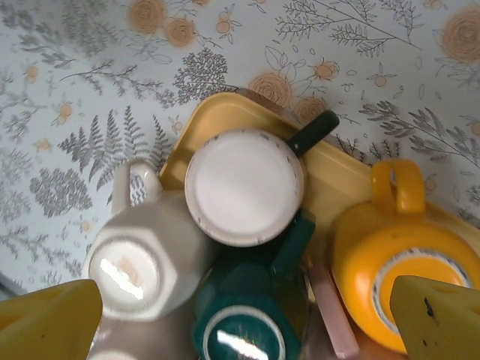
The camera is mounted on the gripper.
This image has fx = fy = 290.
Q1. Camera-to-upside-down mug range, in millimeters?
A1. ~169 millimeters.

